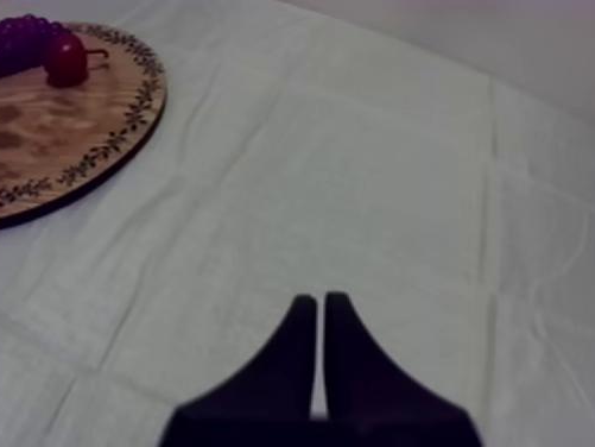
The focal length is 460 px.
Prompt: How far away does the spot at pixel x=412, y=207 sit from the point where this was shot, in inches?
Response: About 15.1 inches.

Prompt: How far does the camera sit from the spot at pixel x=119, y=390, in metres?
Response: About 0.244 metres.

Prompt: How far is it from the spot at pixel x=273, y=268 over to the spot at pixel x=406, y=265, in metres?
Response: About 0.101 metres.

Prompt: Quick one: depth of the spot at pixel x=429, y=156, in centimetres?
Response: About 43.3 centimetres.

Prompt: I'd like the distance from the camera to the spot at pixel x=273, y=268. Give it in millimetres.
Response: About 322 millimetres.

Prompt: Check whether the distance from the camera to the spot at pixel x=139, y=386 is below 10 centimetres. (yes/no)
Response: No.

